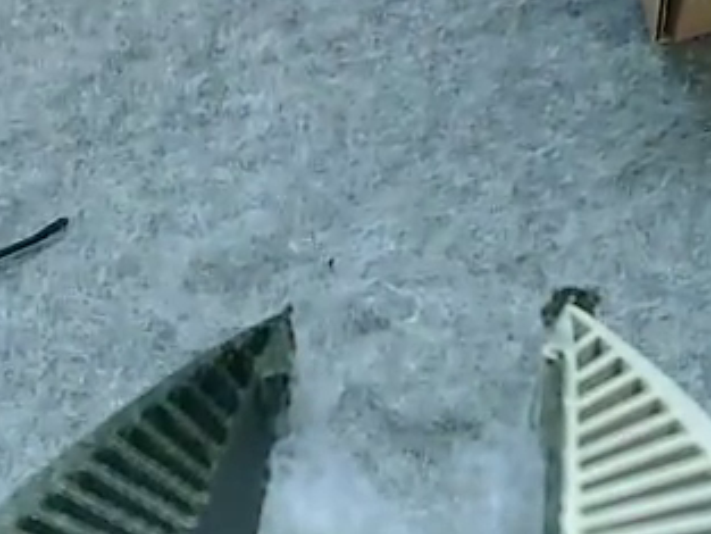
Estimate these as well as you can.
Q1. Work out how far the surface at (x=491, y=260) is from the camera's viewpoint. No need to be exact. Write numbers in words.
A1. Twenty-one centimetres.

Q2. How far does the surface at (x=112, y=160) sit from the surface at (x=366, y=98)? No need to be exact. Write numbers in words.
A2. Six centimetres.

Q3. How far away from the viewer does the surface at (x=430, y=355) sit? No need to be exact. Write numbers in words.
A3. Twenty-one centimetres.

